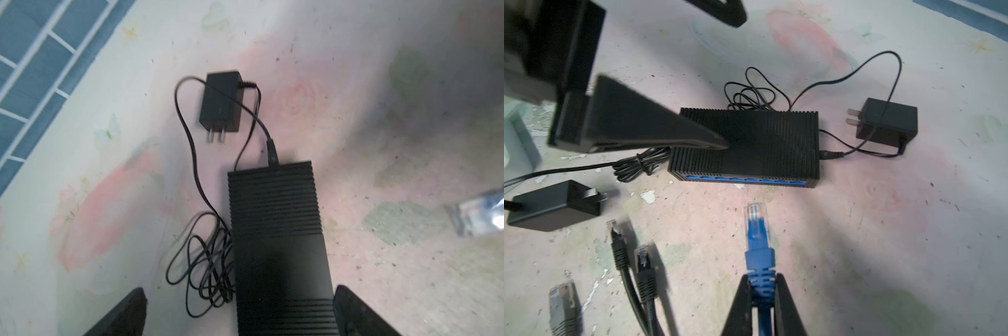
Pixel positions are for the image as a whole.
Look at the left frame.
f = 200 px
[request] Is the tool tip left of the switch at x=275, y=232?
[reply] Yes.
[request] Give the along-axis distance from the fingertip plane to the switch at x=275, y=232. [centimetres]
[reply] About 5.4 centimetres.
